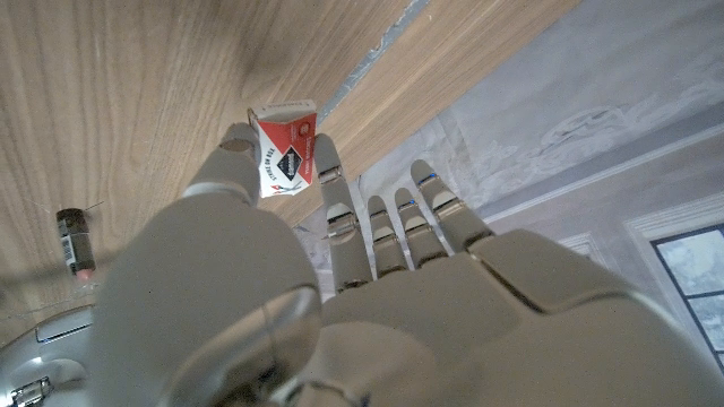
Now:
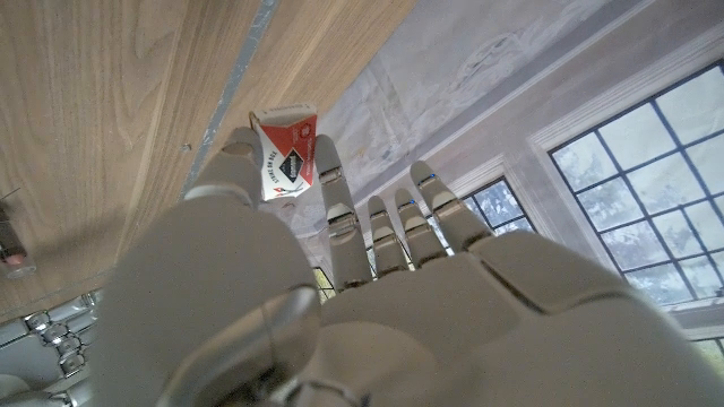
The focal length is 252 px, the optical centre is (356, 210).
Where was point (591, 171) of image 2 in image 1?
[711, 275]
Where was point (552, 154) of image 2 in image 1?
[657, 245]
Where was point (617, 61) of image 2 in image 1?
out of view
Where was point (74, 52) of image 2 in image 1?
[191, 88]
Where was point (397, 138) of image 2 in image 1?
[461, 193]
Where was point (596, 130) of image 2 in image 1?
[721, 229]
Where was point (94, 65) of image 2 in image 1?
[204, 100]
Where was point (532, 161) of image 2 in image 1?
[628, 248]
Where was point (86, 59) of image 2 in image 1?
[199, 95]
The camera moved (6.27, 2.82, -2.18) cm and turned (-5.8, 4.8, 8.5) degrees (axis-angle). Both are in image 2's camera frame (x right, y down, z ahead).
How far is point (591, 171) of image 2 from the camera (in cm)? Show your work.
Match in image 1: (711, 275)
Lens distortion: small
Without the rotation = (711, 275) rotated by (5.8, -4.8, -8.5) degrees = (655, 198)
Parallax in x = 655 - 591 = 64 px
Pixels from centre = 655 - 356 = 299 px
Depth = (focal length * move right - pixels from centre * move ahead) / parallax = (252 * 6.27 - 299 * (-2.18)) / 64 = (1580.04 - (-651.82)) / 64 = 2231.86 / 64 = 34.9 cm
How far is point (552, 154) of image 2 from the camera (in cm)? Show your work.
Match in image 1: (657, 245)
Lens distortion: small
Without the rotation = (657, 245) rotated by (5.8, -4.8, -8.5) degrees = (610, 178)
Parallax in x = 610 - 552 = 58 px
Pixels from centre = 610 - 356 = 254 px
Depth = (focal length * move right - pixels from centre * move ahead) / parallax = (252 * 6.27 - 254 * (-2.18)) / 58 = (1580.04 - (-553.72)) / 58 = 2133.76 / 58 = 36.8 cm
